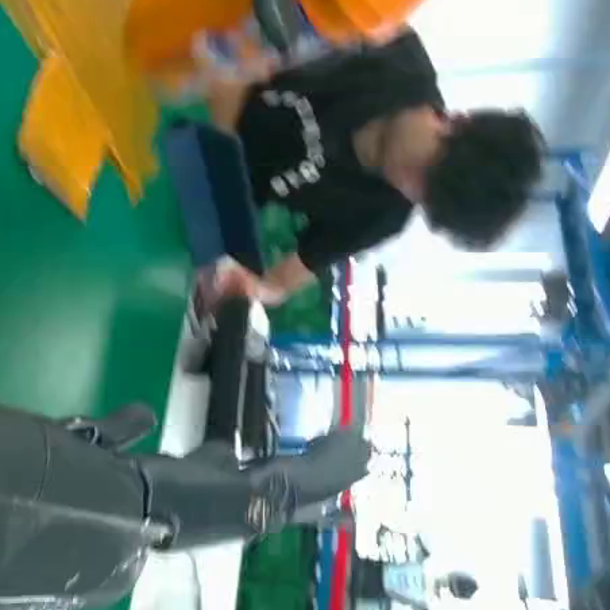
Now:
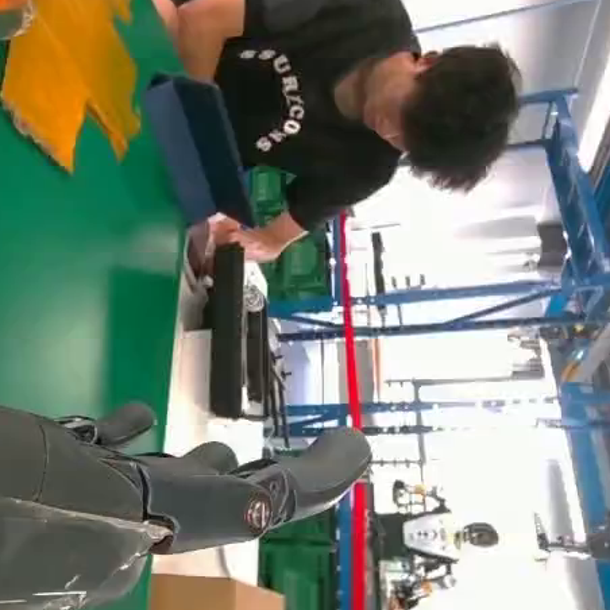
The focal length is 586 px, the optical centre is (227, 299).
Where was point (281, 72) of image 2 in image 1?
[303, 117]
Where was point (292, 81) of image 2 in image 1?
[314, 129]
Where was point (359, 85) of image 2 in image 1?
[381, 139]
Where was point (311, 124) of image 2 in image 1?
[329, 173]
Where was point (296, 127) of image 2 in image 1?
[315, 176]
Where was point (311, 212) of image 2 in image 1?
[319, 259]
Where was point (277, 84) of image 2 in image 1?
[297, 127]
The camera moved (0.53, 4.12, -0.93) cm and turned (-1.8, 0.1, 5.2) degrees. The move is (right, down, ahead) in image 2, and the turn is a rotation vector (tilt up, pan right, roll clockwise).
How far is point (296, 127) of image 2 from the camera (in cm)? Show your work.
In image 1: (315, 176)
Lens distortion: small
Without the rotation = (315, 176) rotated by (1.8, -0.1, -5.2) degrees = (302, 149)
Parallax in y = 149 - 127 = 22 px
Pixels from centre = 149 - 299 = -150 px
Depth = (focal length * move down - pixels from centre * move ahead) / parallax = (586 * 4.12 - (-150) * (-0.93)) / 22 = (2414.32 - 139.5) / 22 = 2274.82 / 22 = 103.4 cm
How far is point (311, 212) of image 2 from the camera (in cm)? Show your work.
In image 1: (319, 259)
Lens distortion: small
Without the rotation = (319, 259) rotated by (1.8, -0.1, -5.2) degrees = (313, 232)
Parallax in y = 232 - 212 = 20 px
Pixels from centre = 232 - 299 = -67 px
Depth = (focal length * move down - pixels from centre * move ahead) / parallax = (586 * 4.12 - (-67) * (-0.93)) / 20 = (2414.32 - 62.31) / 20 = 2352.01 / 20 = 117.6 cm
